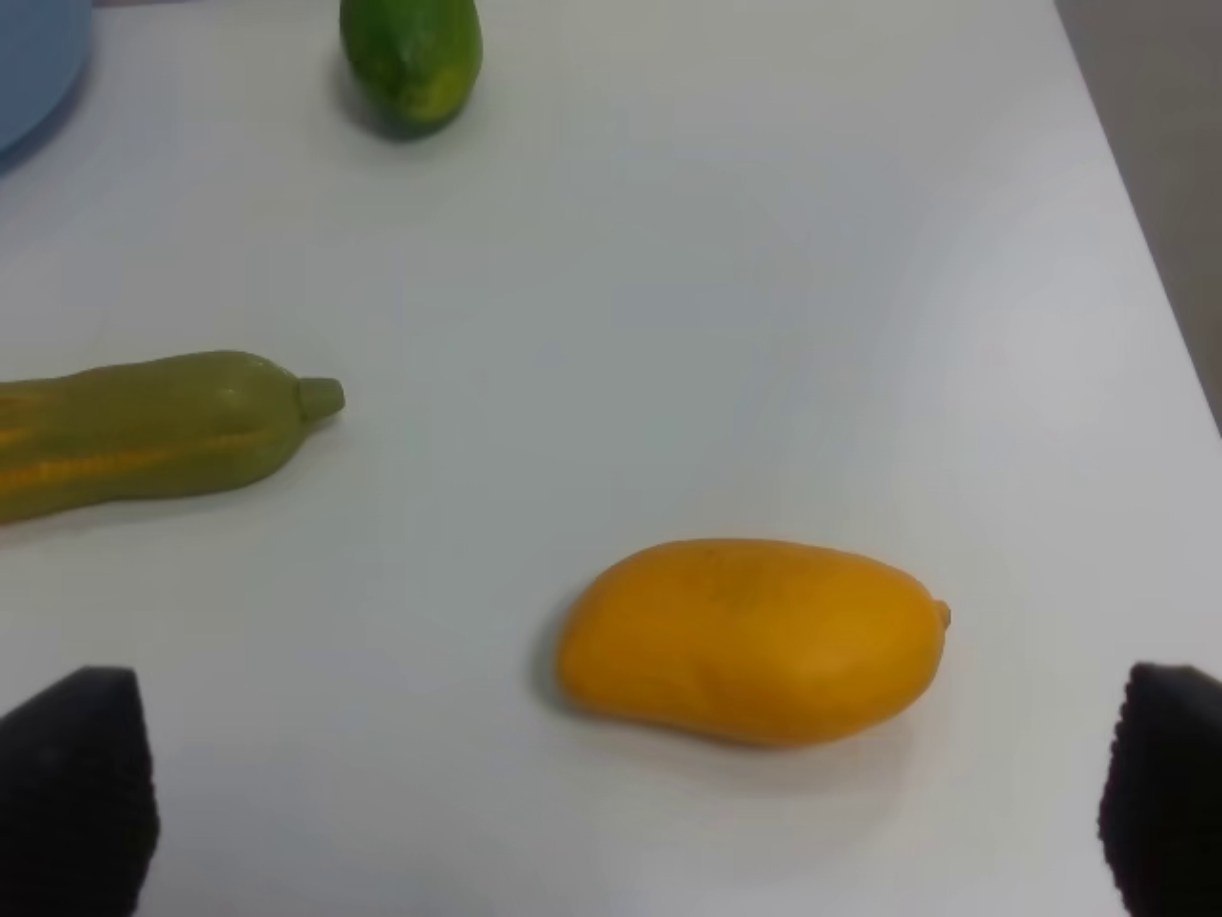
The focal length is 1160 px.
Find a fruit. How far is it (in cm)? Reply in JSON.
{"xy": [745, 640], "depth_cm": 33.9}
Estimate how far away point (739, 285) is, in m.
0.500
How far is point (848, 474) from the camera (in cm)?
44.4
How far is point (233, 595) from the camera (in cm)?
41.9
